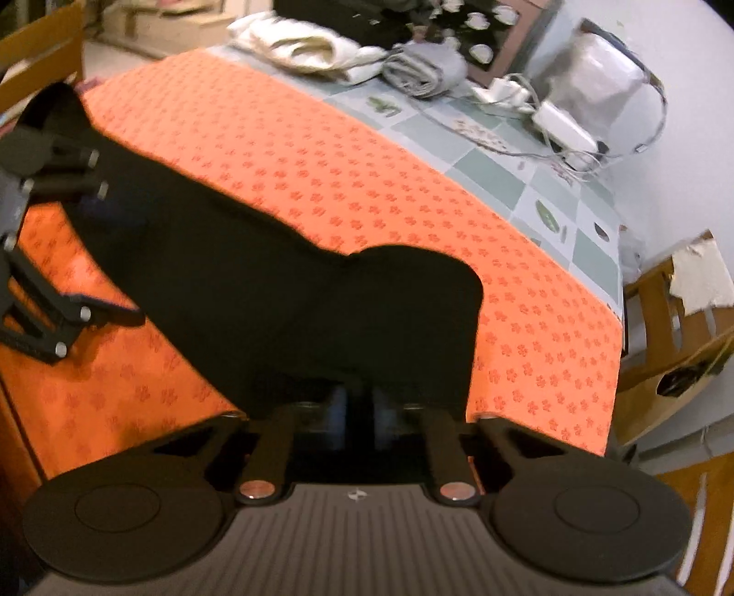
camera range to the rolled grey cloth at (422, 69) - 44 centimeters.
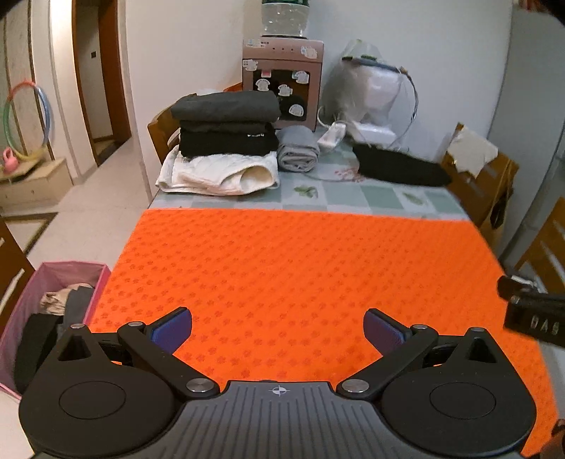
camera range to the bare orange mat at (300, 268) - 43 centimeters.
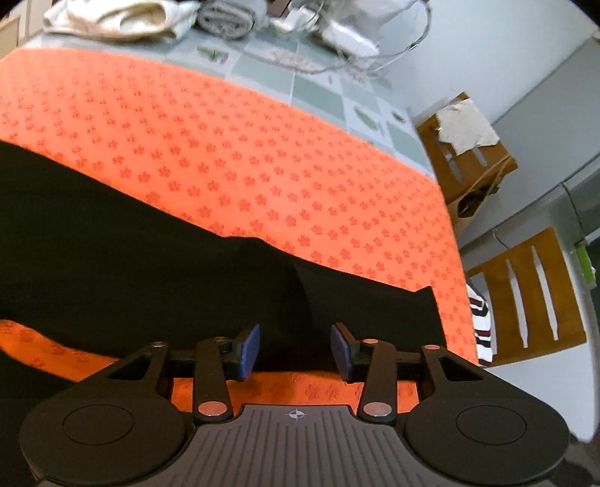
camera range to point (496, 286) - 80 centimeters.
